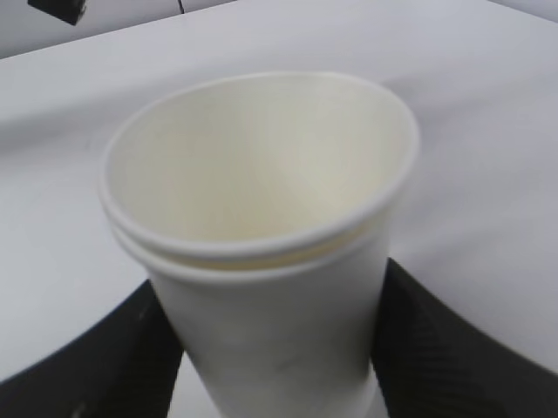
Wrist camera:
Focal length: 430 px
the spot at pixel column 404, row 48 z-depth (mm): 415
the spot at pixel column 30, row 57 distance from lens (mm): 601
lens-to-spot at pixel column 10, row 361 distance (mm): 198
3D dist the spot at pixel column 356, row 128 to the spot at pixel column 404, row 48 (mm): 331
